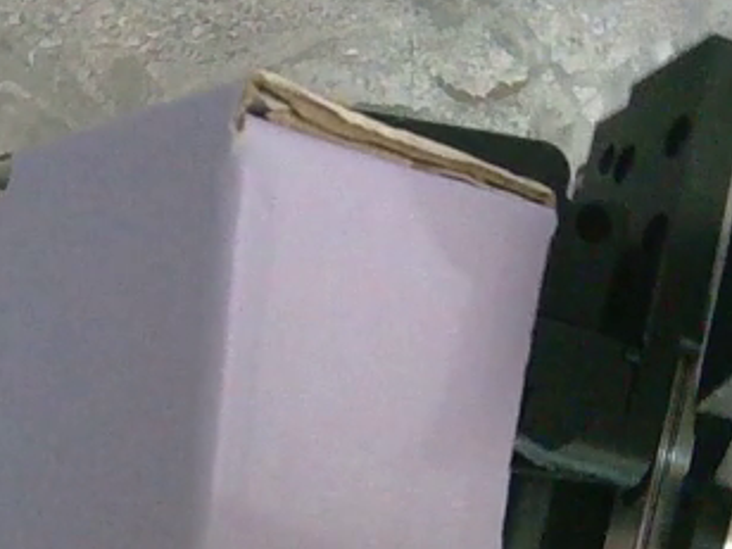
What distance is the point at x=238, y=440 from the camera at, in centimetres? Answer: 7.4 cm
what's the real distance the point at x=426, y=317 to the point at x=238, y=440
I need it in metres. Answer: 0.022 m
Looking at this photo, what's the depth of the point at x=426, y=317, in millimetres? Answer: 86 mm
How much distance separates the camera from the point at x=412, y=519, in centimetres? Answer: 8.5 cm
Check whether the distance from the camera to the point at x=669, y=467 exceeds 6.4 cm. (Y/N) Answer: Y
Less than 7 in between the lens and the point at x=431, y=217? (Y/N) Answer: Y
